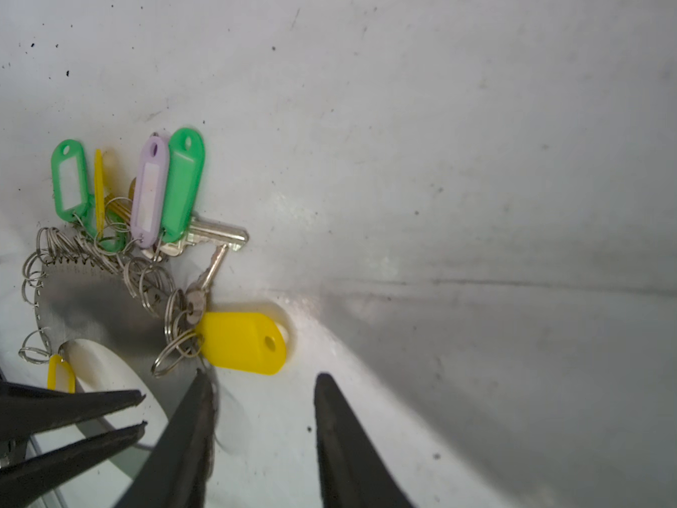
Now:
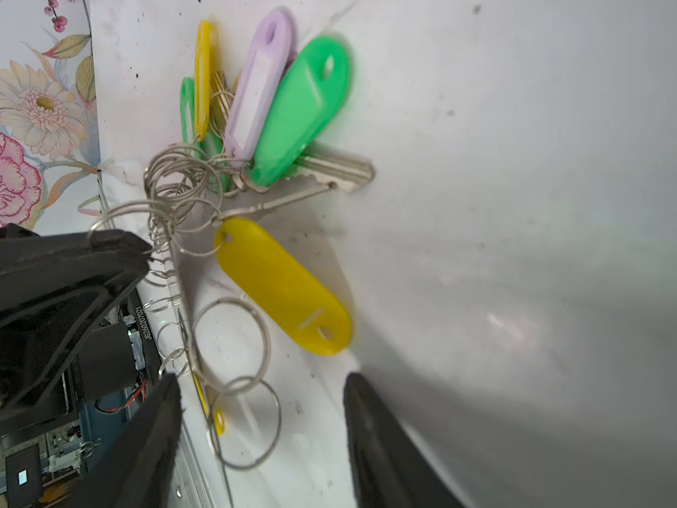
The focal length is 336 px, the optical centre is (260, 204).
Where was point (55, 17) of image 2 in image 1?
out of view
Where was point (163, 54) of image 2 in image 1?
[29, 101]
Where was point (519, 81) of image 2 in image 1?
[217, 159]
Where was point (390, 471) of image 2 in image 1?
on the gripper
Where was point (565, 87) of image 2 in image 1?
[228, 163]
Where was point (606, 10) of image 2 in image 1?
[234, 139]
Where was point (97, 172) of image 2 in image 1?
out of view
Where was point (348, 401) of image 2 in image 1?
on the gripper
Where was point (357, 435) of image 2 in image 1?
on the gripper
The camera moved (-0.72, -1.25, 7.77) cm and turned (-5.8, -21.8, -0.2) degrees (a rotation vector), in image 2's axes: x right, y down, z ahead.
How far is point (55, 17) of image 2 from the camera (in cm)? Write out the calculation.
Same point in image 1: out of view, so can't triangulate
Depth by eye: about 45.2 cm
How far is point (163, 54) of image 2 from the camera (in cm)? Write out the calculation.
Same point in image 1: (29, 101)
Lens distortion: small, but non-square pixels can throw off triangulation
Depth by eye: about 20.2 cm
